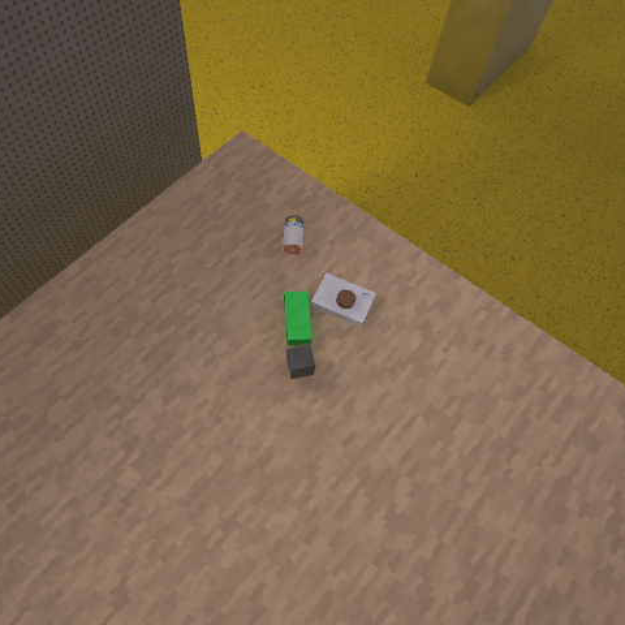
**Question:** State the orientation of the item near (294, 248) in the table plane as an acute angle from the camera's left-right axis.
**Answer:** 88 degrees.

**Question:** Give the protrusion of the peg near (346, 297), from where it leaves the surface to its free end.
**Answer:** 0.4 inches.

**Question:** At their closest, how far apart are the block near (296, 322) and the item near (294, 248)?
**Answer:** 3.2 inches.

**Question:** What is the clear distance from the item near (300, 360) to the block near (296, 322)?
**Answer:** 0.7 inches.

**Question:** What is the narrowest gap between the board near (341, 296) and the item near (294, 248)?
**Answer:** 2.3 inches.

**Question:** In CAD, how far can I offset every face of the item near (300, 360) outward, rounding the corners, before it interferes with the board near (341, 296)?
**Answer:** 3.1 inches.

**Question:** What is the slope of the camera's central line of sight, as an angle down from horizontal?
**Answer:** 61 degrees.

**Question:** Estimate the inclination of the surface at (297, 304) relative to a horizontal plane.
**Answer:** 0 degrees.

